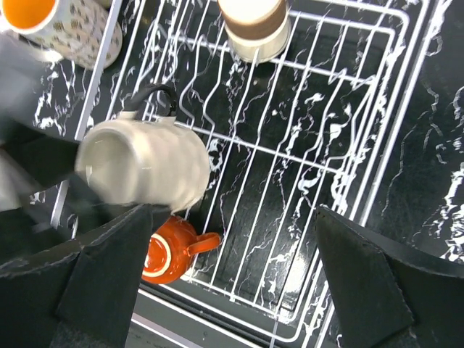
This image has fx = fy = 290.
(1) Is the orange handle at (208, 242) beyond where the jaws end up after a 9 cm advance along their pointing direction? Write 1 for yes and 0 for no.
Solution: 0
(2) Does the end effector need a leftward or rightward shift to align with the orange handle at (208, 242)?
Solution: The answer is left.
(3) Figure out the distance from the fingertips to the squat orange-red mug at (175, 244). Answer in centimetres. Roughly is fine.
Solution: 19 cm.
